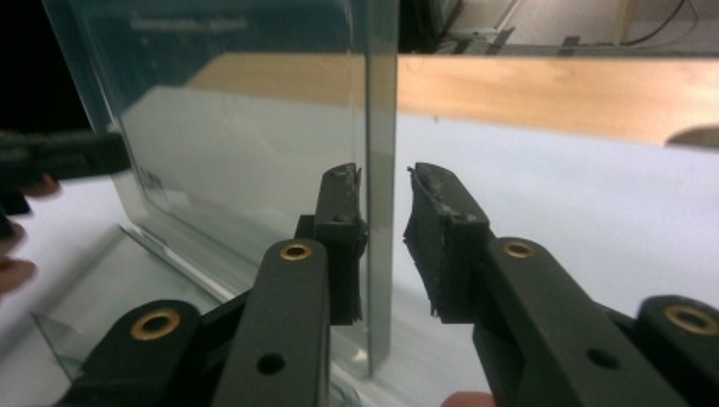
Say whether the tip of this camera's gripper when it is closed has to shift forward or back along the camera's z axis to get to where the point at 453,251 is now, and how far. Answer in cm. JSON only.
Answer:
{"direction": "back", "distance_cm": 3.1}

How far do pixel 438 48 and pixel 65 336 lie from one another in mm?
1653

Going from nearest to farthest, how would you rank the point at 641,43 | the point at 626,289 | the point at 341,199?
the point at 341,199, the point at 626,289, the point at 641,43

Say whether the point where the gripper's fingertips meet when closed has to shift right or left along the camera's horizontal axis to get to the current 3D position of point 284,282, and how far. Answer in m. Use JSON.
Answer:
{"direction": "left", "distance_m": 0.022}

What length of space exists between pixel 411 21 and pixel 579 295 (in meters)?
1.47

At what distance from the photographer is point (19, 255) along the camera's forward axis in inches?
13.24

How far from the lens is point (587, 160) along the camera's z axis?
7.76 inches

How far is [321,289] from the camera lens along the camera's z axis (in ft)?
0.21

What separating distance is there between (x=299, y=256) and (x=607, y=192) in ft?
0.57

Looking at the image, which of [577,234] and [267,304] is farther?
[577,234]

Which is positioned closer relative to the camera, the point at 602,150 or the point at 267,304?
the point at 267,304

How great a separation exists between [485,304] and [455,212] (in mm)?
21

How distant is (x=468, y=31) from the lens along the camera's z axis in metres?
1.61

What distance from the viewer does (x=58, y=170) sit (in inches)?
8.50

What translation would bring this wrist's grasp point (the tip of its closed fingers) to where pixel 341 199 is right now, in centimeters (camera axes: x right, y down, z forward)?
(-1.3, -1.0, -2.2)

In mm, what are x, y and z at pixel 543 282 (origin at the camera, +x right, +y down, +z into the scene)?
(33, 14, 66)

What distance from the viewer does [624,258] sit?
16.0cm

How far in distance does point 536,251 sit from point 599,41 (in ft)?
5.22

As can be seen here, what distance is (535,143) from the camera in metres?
0.22

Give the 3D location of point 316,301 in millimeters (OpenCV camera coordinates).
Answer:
(-7, 16, 62)

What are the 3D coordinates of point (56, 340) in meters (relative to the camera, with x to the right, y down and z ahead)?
(-0.160, 0.072, 0.194)

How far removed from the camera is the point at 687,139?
20.7 centimetres

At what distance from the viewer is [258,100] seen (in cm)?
16.5

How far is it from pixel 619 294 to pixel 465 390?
0.250ft

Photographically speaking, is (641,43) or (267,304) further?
(641,43)

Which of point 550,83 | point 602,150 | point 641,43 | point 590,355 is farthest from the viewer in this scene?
point 641,43

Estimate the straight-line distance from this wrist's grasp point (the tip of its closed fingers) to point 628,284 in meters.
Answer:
0.12
